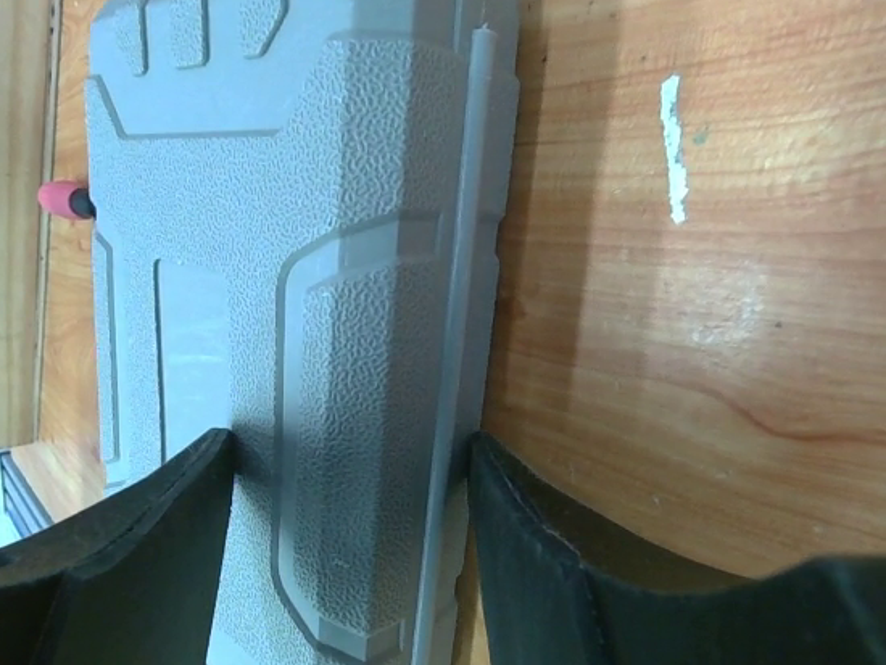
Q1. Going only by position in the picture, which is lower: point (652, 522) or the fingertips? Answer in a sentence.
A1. In the picture, point (652, 522) appears lower than the fingertips.

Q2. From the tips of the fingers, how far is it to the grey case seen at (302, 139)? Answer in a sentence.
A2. Measured from the fingertips, the grey case is 2.8 inches away.

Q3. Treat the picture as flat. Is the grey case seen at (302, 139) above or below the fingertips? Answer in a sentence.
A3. The grey case seen at (302, 139) appears above the fingertips in the picture.

